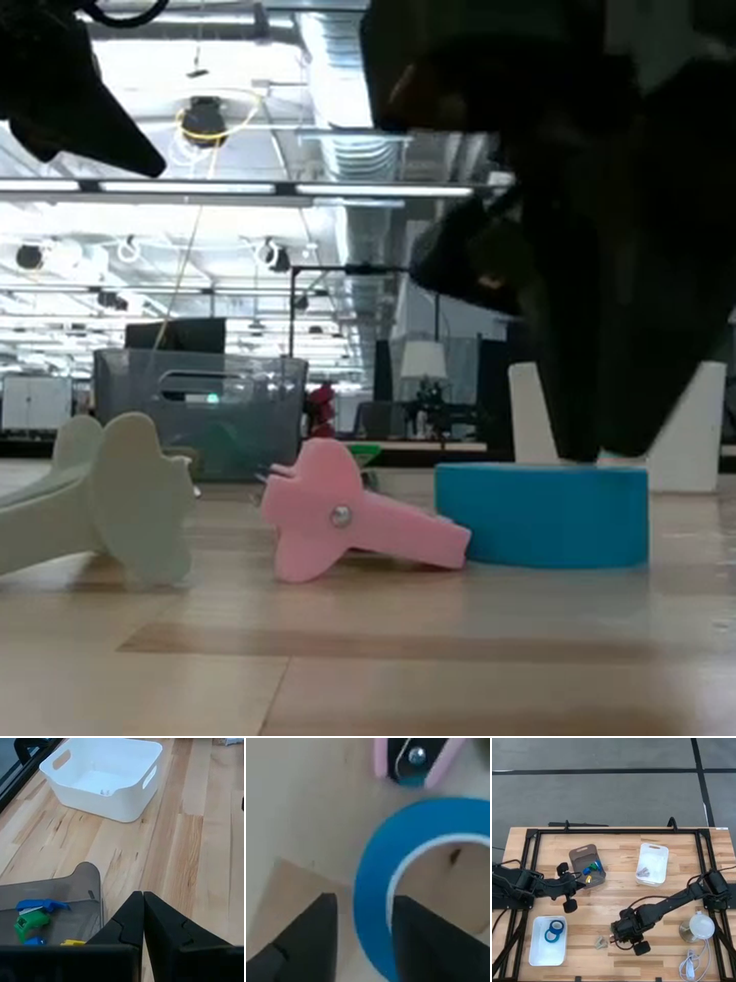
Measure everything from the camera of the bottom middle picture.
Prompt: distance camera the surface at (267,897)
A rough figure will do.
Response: 0.14 metres.

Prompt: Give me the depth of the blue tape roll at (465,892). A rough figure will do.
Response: 0.14 metres.

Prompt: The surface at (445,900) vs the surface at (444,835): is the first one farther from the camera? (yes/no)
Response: Yes.

